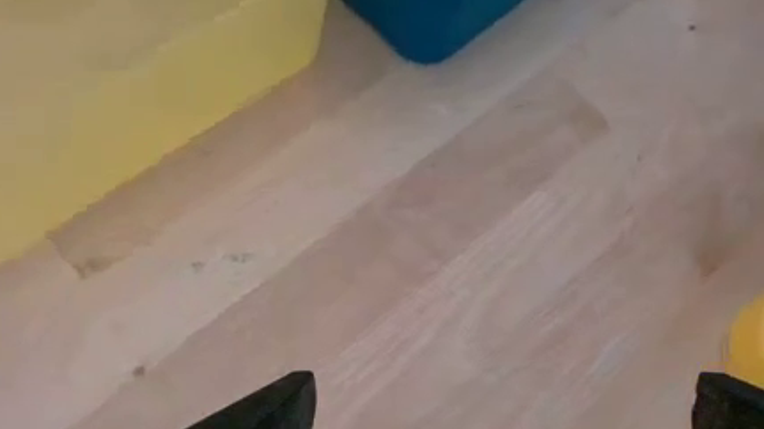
[INFO] the yellow bin seen at (57, 68) left or right of hand: left
[INFO] end effector tip to the yellow tape roll seen at (757, 362) distance: 20.8 cm
[INFO] the yellow bin seen at (57, 68) along-axis distance ahead of gripper: 18.6 cm
